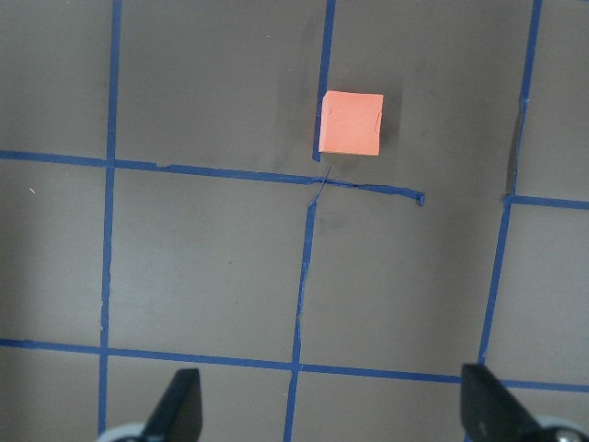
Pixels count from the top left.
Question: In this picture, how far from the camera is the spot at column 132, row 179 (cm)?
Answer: Approx. 50.4 cm.

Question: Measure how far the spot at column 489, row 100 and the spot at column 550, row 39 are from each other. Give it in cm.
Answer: Approx. 9.6 cm.

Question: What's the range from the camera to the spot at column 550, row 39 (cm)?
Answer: Approx. 48.5 cm.

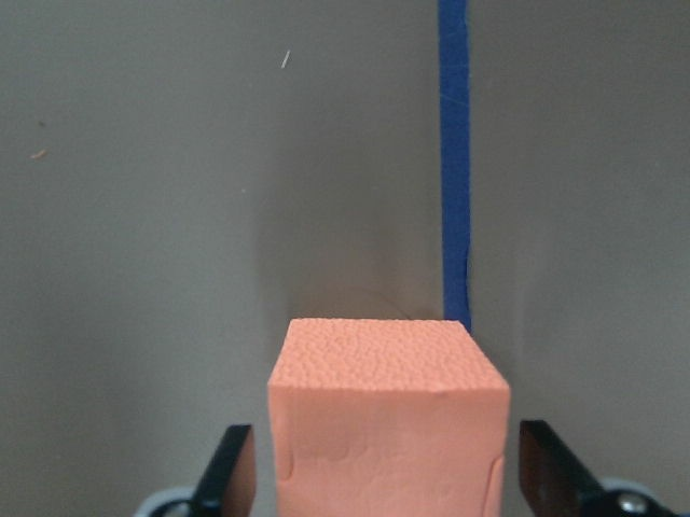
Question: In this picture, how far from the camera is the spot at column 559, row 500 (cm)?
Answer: Approx. 13.1 cm.

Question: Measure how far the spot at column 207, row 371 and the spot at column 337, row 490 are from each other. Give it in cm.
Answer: Approx. 7.8 cm.

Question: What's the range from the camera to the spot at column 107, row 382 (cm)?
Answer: Approx. 18.2 cm.

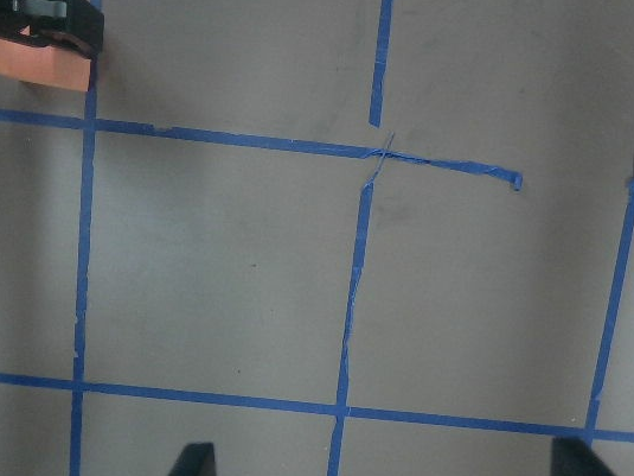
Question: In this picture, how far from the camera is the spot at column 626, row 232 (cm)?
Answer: Approx. 47.7 cm.

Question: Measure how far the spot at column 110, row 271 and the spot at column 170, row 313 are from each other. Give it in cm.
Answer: Approx. 6.3 cm.

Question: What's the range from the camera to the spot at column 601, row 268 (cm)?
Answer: Approx. 48.2 cm.

